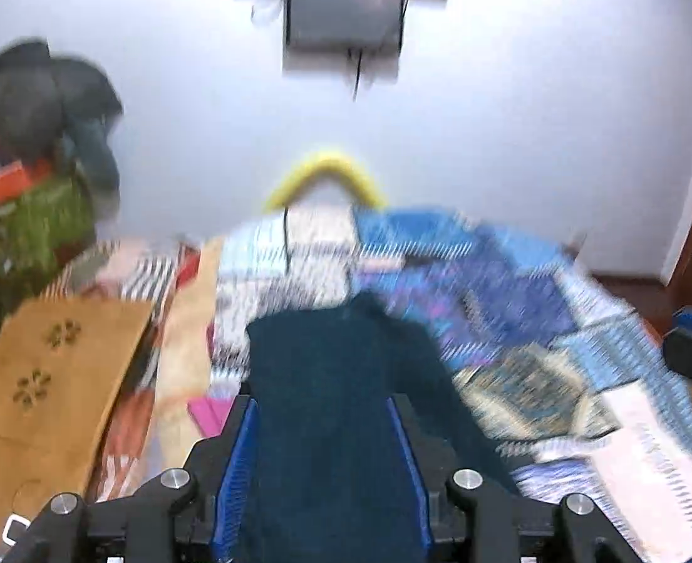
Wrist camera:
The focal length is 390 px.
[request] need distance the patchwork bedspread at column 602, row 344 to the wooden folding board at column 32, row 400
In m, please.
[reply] About 0.933 m, straight-line.
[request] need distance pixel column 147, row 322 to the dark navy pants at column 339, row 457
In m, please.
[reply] About 0.479 m, straight-line.
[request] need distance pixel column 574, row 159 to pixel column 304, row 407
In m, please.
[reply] About 1.738 m, straight-line.
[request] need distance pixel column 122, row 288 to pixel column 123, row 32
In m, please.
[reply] About 1.087 m, straight-line.
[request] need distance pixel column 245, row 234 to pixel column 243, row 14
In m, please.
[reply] About 0.949 m, straight-line.
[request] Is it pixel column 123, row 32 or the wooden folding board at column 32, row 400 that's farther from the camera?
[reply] Pixel column 123, row 32 is the farther one.
